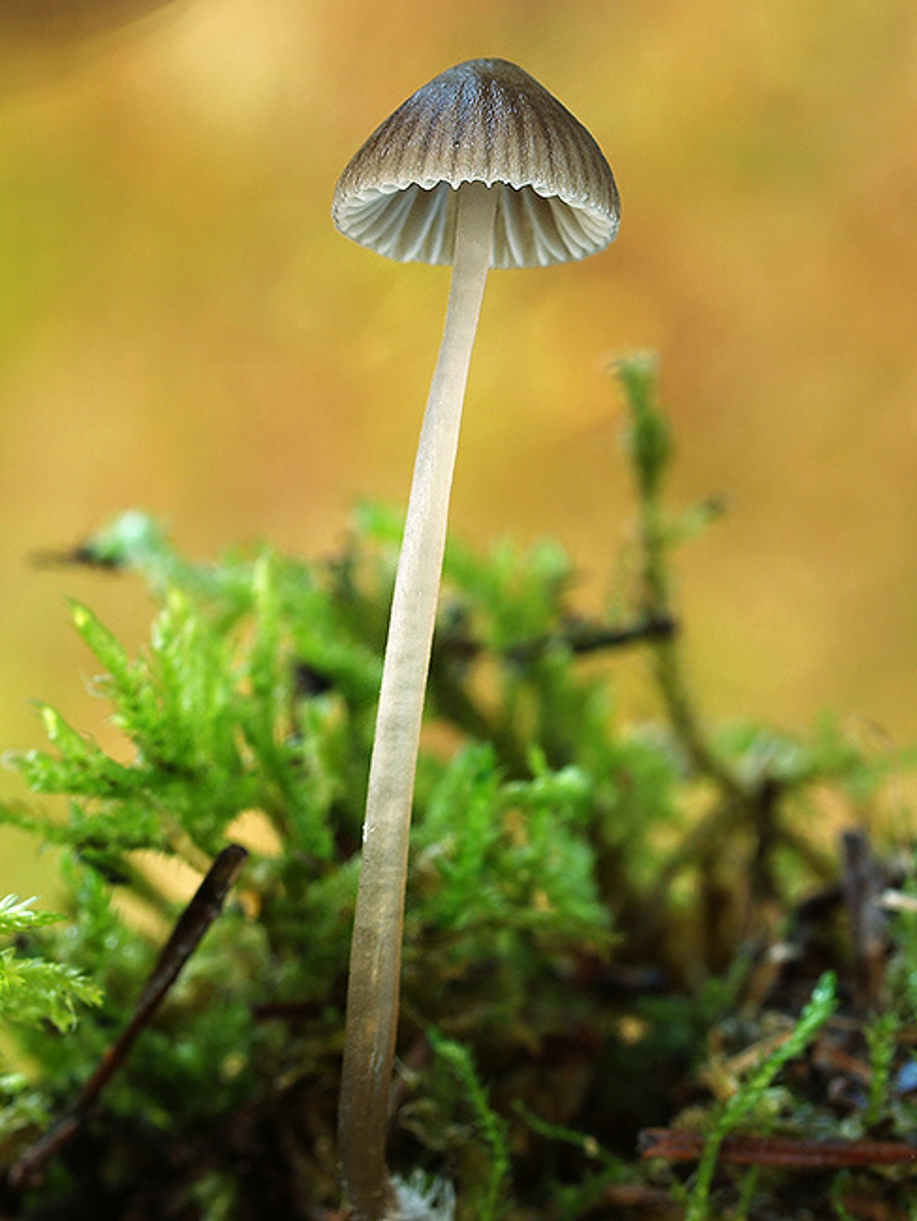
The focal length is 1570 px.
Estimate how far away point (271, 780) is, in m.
0.103
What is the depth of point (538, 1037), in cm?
10.4
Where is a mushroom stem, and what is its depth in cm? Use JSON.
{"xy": [406, 731], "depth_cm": 8.3}
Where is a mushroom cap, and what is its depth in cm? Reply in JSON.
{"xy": [481, 151], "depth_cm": 7.8}
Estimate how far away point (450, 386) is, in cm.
8.3
